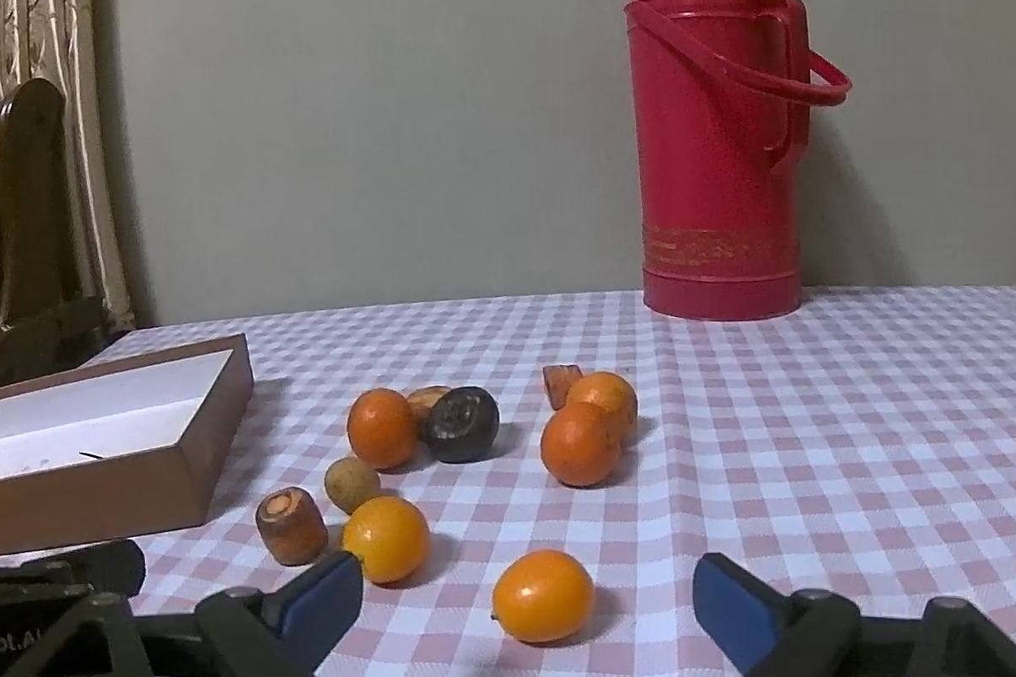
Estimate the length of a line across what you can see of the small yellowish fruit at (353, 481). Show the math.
Actual span ≈ 2.4 cm
Endpoints: (328, 497), (373, 470)
Span in pixels = sqrt((373 - 328)^2 + (497 - 470)^2) = 52 px
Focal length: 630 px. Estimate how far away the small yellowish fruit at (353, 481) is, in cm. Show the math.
Distance = focal length * actual span / span in pixels = 630 * 2.4 / 52 = 29.1 cm
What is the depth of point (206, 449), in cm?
30.9
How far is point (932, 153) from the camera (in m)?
0.53
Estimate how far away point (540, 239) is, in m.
0.65
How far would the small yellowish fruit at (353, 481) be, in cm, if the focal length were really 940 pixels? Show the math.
Distance = focal length * actual span / span in pixels = 940 * 2.4 / 52 = 43.4 cm
